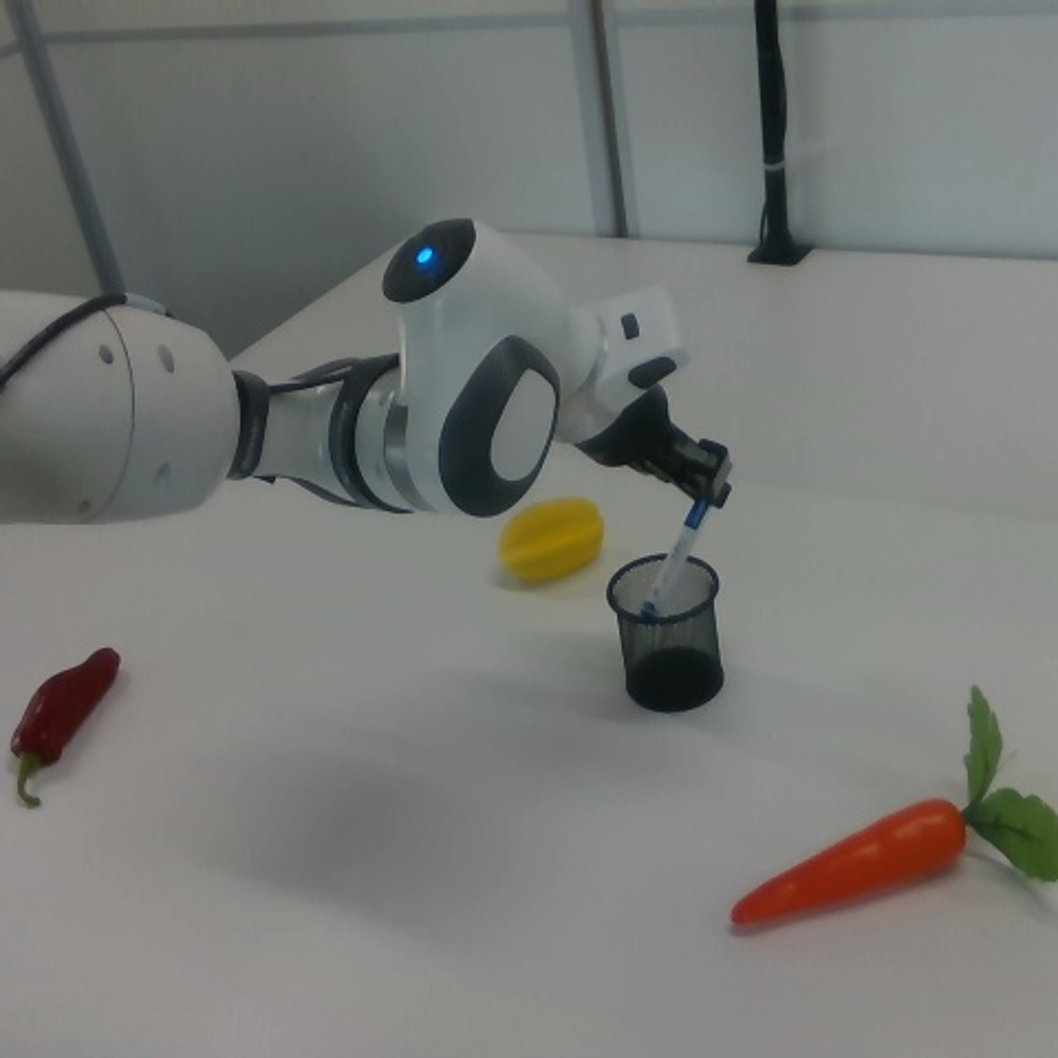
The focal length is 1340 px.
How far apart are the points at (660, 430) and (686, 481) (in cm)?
7.4
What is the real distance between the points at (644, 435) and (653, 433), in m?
0.008
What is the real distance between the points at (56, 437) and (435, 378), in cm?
25.8
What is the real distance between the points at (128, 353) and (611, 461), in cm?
41.3
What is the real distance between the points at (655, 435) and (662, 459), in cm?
3.9
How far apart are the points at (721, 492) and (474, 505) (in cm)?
29.2
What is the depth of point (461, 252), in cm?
79.9
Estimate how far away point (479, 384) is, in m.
0.805
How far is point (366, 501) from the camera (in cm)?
87.3
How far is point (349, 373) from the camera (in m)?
0.871
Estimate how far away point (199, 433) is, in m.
0.643
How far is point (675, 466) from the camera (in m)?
0.999
